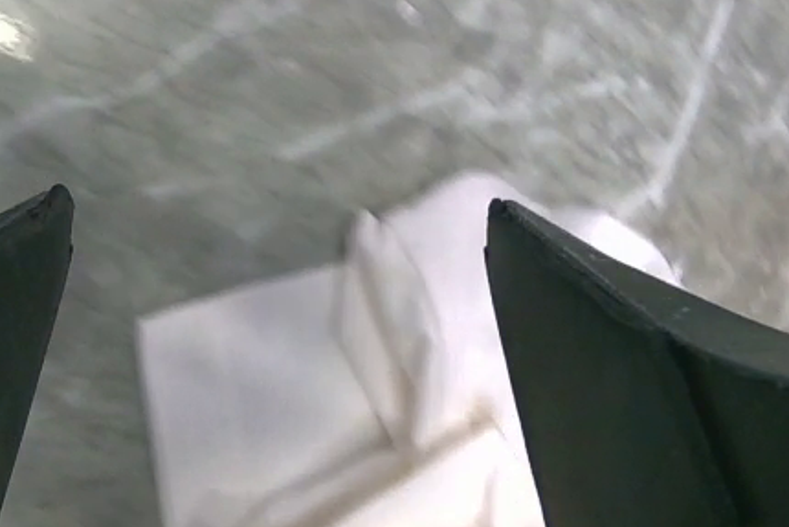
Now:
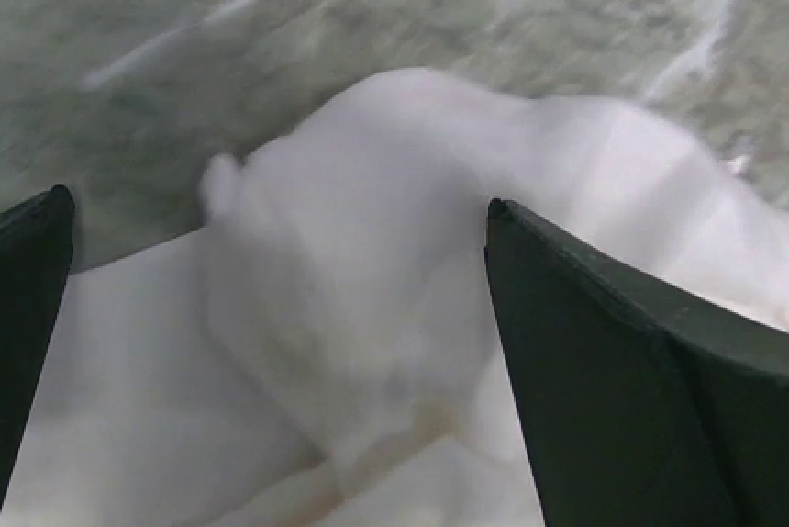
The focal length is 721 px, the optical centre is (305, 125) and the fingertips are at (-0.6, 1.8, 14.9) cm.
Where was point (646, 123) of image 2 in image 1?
[623, 234]
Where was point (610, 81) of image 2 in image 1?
[600, 201]
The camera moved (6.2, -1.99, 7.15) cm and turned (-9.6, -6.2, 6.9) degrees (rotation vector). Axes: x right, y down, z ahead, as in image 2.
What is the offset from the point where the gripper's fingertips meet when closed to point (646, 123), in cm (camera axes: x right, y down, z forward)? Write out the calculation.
Match in image 1: (623, 234)
Lens distortion: small
Corrected for the turn = (623, 234) rotated by (9.6, 6.2, -6.9) degrees = (723, 70)
Shift in x = 723 − 646 = 77 px
Pixels from centre = 723 − 305 = 418 px
Depth = (focal length × move right − pixels from centre × move ahead) ÷ shift = (721 × 6.2 − 418 × 7.15) ÷ 77 = (4470.2 − 2988.7) ÷ 77 = 1481.5 ÷ 77 = 19.2 cm
Right of the camera = (x − centre x) × depth ÷ focal length = (646 − 305) × 19.2 ÷ 721 = 9.1 cm
Down from the camera = (y − centre y) × depth ÷ focal length = (123 − 125) × 19.2 ÷ 721 = -0.1 cm
Offset = (right, down, depth) − fingertips = (9.1, -0.1, 19.2) − (-0.6, 1.8, 14.9) = (9.7, -1.9, 4.3) cm
Would the fingertips close on that exact spot? no
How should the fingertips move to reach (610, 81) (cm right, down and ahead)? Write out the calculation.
Match in image 1: (600, 201)
Lens distortion: small
Corrected for the turn = (600, 201) rotated by (9.6, 6.2, -6.9) degrees = (696, 38)
Shift in x = 696 − 610 = 86 px
Pixels from centre = 696 − 305 = 391 px
Depth = (focal length × move right − pixels from centre × move ahead) ÷ shift = (721 × 6.2 − 391 × 7.15) ÷ 86 = (4470.2 − 2795.65) ÷ 86 = 1674.55 ÷ 86 = 19.5 cm
Right of the camera = (x − centre x) × depth ÷ focal length = (610 − 305) × 19.5 ÷ 721 = 8.2 cm
Down from the camera = (y − centre y) × depth ÷ focal length = (81 − 125) × 19.5 ÷ 721 = -1.2 cm
Offset = (right, down, depth) − fingertips = (8.2, -1.2, 19.5) − (-0.6, 1.8, 14.9) = (8.8, -3.0, 4.6) cm
Would the fingertips close on that exact spot? no
